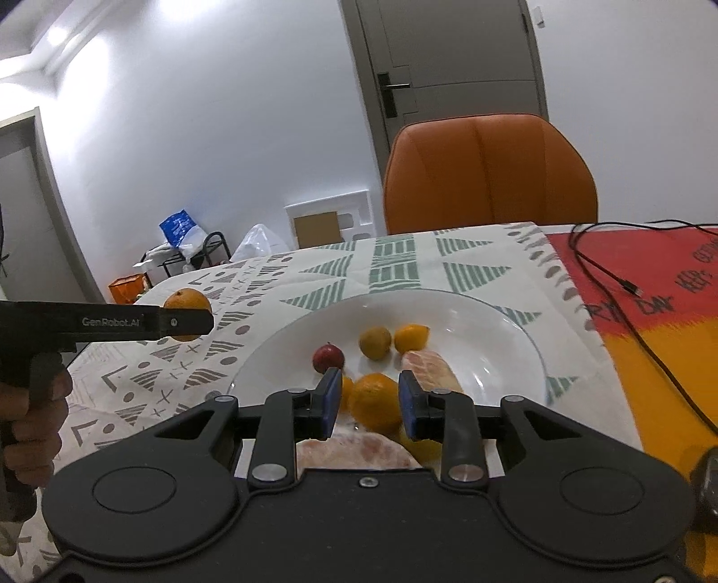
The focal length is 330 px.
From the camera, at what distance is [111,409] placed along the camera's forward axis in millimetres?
270

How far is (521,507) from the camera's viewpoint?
44 mm

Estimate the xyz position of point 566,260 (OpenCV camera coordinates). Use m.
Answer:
(0.233, -0.043, 0.347)

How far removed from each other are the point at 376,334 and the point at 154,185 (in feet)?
7.18

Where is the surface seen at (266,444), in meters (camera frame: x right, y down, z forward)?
(-0.023, 0.032, 0.066)

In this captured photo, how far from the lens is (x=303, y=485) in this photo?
5.4 cm

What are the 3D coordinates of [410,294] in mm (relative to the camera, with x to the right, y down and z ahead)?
(34, -2, 278)

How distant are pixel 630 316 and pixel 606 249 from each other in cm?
14.8

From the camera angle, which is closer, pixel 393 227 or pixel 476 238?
pixel 476 238

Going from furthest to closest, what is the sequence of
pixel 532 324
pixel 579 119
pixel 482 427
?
pixel 579 119
pixel 532 324
pixel 482 427

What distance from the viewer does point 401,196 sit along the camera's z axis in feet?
2.11

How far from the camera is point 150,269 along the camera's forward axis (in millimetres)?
1853

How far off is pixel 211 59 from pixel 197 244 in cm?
108.5

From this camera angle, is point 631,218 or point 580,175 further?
point 631,218

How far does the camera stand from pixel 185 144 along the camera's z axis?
1612 mm

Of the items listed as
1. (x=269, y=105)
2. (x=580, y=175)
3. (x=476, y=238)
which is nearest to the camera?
(x=476, y=238)

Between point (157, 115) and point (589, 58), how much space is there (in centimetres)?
221.9

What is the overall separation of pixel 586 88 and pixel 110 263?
10.636 feet

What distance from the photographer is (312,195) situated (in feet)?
5.61

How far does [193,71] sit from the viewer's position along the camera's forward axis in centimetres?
136.9

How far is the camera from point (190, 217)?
1847 mm

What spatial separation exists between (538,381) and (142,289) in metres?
2.52

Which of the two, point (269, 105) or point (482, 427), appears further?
point (269, 105)
